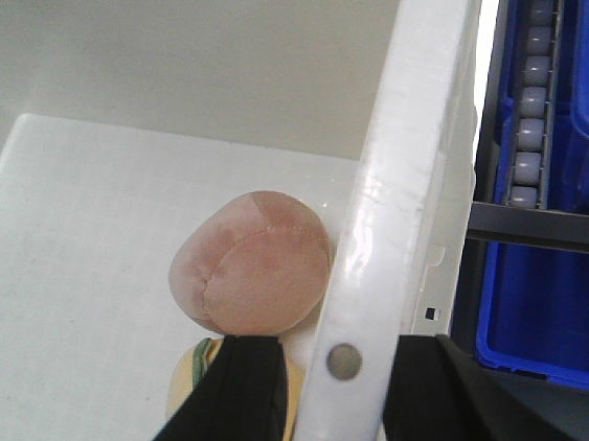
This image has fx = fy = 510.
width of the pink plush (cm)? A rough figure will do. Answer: about 9 cm
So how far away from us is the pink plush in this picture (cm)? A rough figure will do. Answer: about 28 cm
